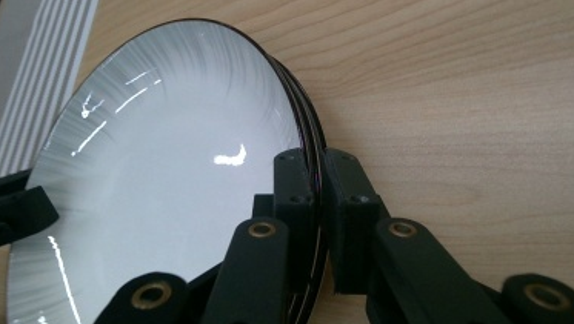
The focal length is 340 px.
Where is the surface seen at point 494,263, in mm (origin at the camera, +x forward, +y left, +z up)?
(114, -71, -34)

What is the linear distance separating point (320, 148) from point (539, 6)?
0.338ft

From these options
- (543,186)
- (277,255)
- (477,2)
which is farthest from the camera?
(477,2)

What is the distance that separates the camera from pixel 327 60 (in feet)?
0.562

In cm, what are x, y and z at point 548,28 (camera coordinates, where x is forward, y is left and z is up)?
(12.4, -9.8, 5.0)

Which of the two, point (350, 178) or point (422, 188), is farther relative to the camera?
point (422, 188)

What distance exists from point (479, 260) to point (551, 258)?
2.0 cm

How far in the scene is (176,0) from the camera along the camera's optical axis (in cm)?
26.0

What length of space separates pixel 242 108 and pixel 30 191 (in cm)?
12.0

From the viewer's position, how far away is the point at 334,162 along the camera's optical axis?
93 mm

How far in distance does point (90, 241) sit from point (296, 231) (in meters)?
0.173

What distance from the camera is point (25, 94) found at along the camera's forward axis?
0.368 meters

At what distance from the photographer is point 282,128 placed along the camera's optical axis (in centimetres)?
13.9

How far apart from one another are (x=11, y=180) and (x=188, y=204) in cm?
10.9

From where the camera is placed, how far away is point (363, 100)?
155 millimetres

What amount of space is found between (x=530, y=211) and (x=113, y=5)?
364mm

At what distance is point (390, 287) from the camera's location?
68 millimetres

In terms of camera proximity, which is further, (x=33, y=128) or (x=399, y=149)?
(x=33, y=128)

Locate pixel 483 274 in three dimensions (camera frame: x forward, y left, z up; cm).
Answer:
(11.4, -6.7, -3.8)

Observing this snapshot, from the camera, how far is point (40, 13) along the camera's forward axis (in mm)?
415

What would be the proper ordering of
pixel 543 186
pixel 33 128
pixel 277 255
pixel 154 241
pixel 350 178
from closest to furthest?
pixel 277 255, pixel 350 178, pixel 543 186, pixel 154 241, pixel 33 128

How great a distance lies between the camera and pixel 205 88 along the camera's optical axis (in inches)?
6.82
